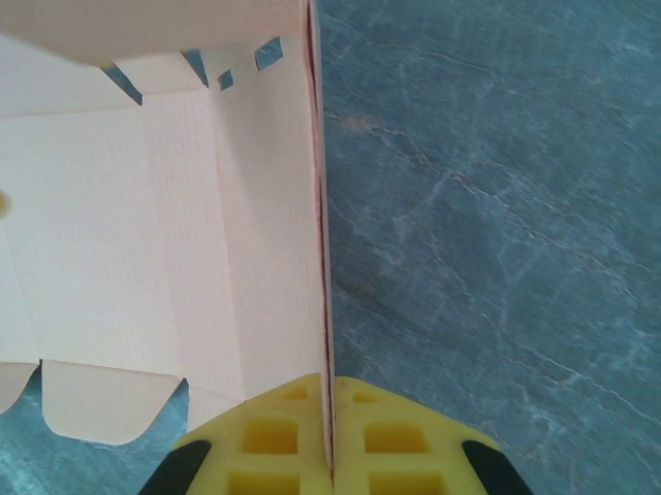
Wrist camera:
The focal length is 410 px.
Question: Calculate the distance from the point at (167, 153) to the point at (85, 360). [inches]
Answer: approx. 5.0 inches

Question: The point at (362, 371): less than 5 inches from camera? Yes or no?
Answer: no

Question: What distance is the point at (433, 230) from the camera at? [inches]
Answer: approx. 9.4 inches

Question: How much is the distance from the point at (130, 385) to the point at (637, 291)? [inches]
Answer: approx. 11.5 inches

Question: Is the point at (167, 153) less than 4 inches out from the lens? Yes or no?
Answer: no

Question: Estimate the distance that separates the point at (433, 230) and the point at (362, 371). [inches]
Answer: approx. 3.7 inches

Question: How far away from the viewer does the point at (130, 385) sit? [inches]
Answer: approx. 8.6 inches

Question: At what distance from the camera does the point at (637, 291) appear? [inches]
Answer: approx. 9.2 inches

